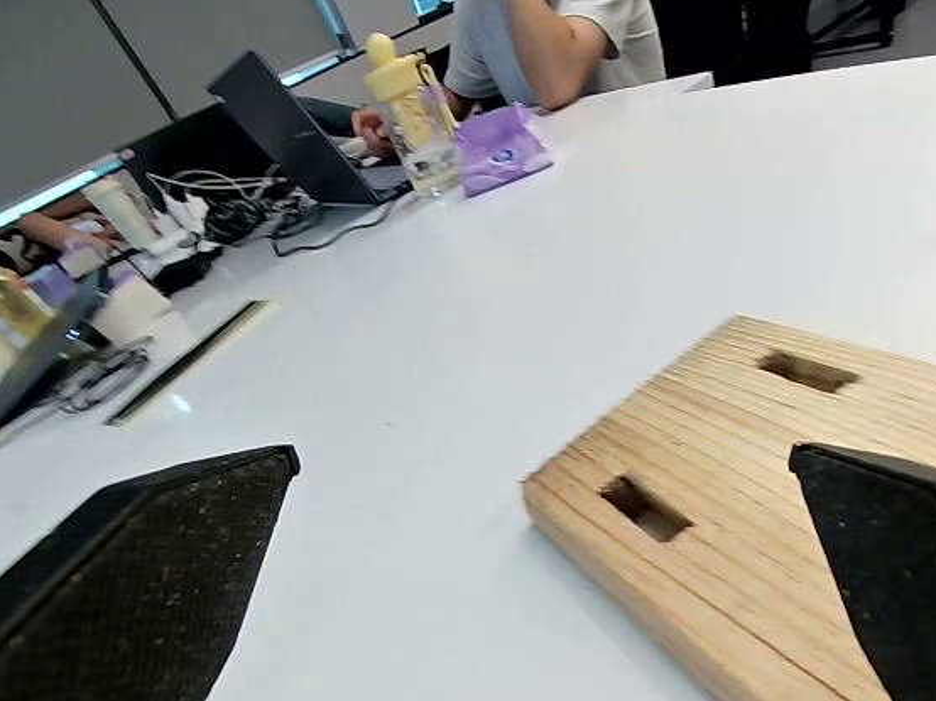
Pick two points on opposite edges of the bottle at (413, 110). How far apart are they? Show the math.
Real size ≈ 8.1 cm
Opposite edges: (386, 123), (443, 98)
Size in pixels = √((443 - 386)² + (123 - 98)²) = 62 px
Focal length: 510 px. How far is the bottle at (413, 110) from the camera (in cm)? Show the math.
Depth = focal length × real size / size in pixels = 510 × 8.1 / 62 = 66.6 cm
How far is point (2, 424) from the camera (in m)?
0.594
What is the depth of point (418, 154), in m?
0.669
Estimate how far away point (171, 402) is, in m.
0.471
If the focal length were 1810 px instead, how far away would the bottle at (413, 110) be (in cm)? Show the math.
Depth = focal length × real size / size in pixels = 1810 × 8.1 / 62 = 236.5 cm
